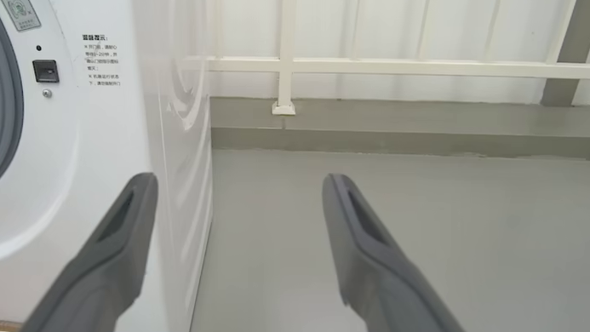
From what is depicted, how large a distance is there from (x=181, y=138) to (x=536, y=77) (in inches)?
53.30

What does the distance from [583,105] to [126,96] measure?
5.253ft

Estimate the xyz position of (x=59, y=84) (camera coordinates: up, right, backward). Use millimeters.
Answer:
(77, -223, -364)

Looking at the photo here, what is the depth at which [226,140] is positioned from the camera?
4.064 ft

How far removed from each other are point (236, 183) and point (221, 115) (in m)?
0.29

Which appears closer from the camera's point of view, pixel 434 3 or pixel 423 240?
pixel 423 240

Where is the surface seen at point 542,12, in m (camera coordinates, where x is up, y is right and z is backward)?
(0.470, 0.744, -1.374)

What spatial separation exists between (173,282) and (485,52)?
116.4cm

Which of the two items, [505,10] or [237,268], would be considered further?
[505,10]

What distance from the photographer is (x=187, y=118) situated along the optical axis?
572 millimetres

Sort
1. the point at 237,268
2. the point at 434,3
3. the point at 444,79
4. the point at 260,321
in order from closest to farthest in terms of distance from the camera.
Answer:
the point at 260,321 < the point at 237,268 < the point at 434,3 < the point at 444,79

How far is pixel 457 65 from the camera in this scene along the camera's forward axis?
1.30 m

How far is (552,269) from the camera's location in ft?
2.91

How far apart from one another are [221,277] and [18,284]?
38.7 cm

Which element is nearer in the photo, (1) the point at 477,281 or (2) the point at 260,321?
(2) the point at 260,321

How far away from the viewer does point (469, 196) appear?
111.0 cm

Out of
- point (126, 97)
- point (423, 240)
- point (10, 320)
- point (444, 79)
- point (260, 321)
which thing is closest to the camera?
point (126, 97)

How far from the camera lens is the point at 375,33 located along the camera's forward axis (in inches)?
52.15

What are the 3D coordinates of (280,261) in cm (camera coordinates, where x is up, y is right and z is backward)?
(-18.8, -3.2, -84.0)

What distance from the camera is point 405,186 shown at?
112.9 centimetres

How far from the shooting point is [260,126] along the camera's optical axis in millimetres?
1231

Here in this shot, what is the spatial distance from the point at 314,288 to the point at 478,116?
2.921 feet

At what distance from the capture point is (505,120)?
138.0 cm
